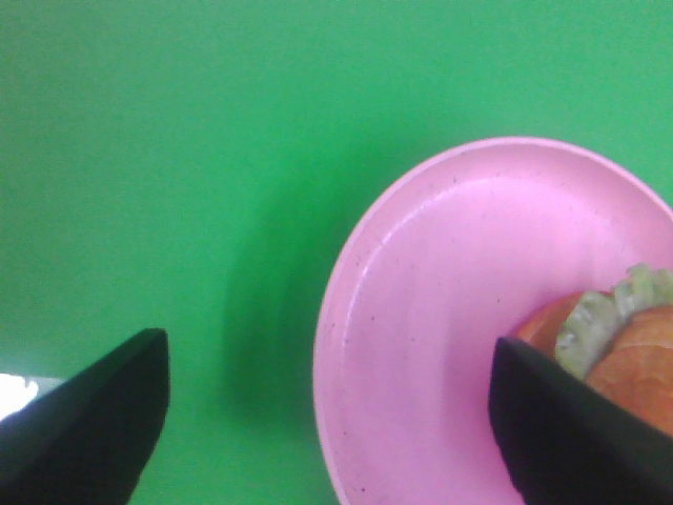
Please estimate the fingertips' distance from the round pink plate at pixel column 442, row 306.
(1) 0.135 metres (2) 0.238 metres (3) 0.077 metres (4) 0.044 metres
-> 1
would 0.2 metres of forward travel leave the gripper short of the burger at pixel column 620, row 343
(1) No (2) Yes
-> 1
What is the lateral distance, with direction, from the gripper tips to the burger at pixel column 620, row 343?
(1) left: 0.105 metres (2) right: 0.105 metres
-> 2
